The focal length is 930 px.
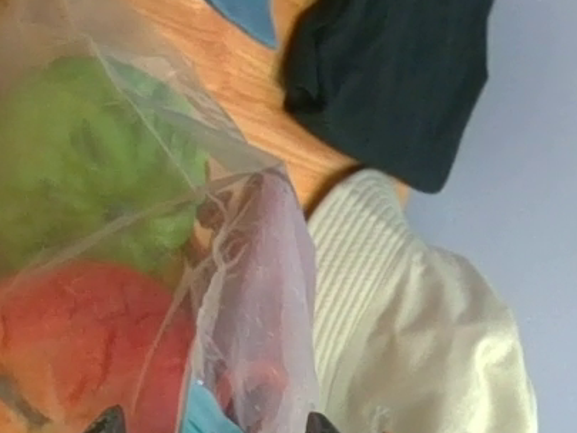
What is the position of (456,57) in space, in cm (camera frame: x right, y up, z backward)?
(12.4, 11.6, -71.8)

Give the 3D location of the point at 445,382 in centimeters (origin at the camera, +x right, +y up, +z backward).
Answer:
(9.4, -10.1, -56.0)

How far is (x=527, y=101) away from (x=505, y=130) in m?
0.028

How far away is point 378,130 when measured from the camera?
2.006 feet

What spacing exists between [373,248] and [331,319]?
5.2 centimetres

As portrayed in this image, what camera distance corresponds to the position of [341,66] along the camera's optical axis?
54.4 cm

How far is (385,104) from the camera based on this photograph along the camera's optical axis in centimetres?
61.0

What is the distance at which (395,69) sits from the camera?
0.612 meters

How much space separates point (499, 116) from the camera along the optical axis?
2.559ft

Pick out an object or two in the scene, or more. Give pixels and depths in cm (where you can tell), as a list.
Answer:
- orange-red mango (69, 353)
- green leafy ball (81, 161): 22.2 cm

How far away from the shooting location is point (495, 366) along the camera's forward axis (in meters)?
0.576

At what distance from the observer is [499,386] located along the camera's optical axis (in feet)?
1.903

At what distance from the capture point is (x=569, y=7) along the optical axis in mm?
767
